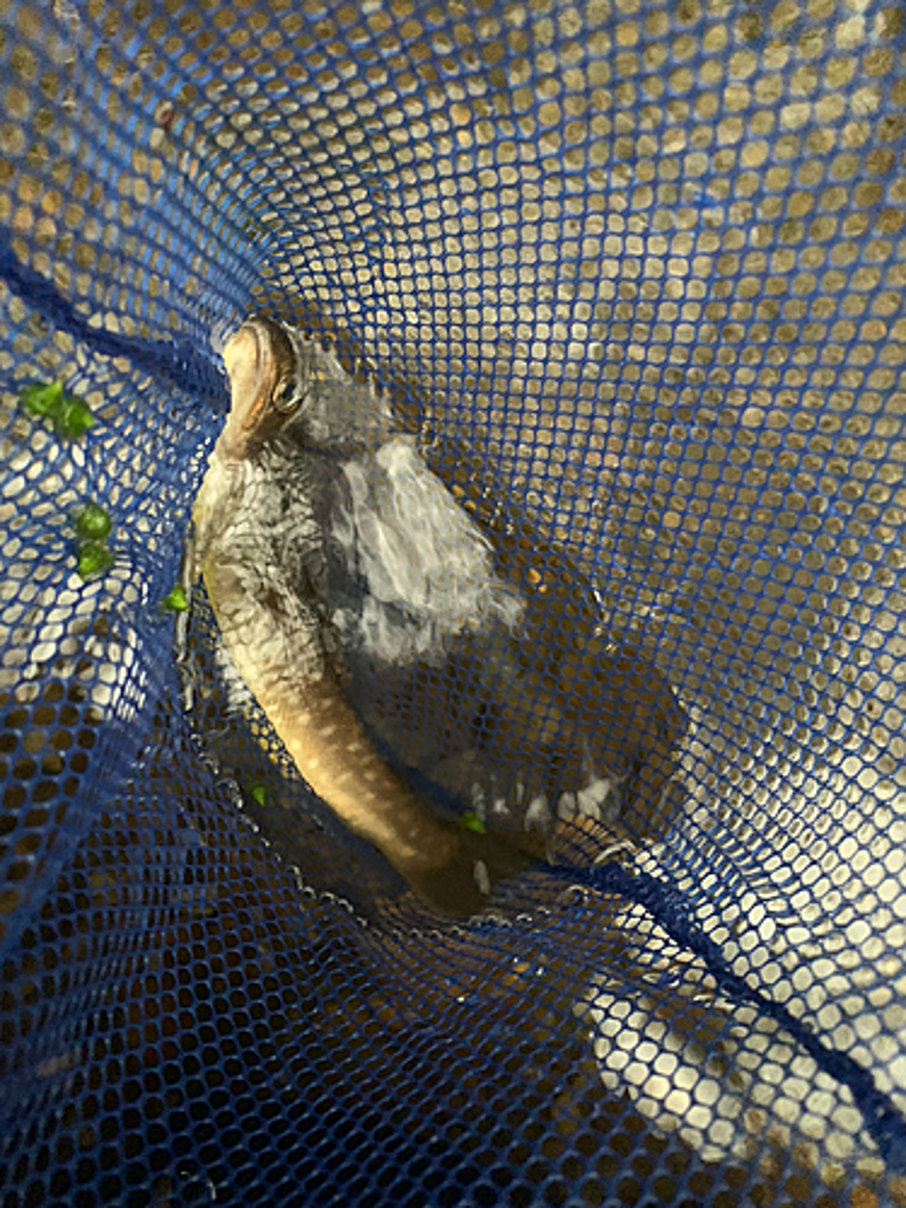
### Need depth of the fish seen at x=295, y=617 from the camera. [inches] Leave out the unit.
5.9

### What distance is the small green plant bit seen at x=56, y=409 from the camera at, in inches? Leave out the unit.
4.0

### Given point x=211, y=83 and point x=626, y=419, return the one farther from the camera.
point x=626, y=419

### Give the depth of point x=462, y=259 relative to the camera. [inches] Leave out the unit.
4.9

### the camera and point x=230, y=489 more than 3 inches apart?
Yes.

